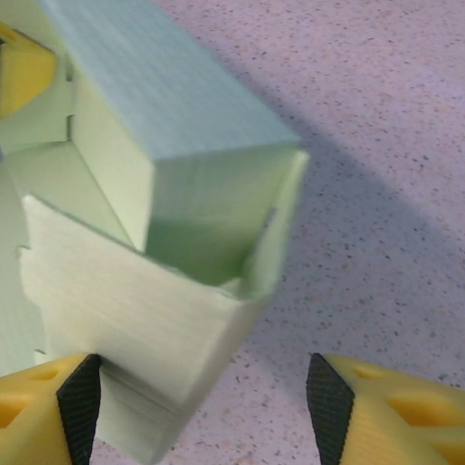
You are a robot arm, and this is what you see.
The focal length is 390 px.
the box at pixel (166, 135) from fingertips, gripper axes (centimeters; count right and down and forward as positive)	-0.7, -5.5, 0.5
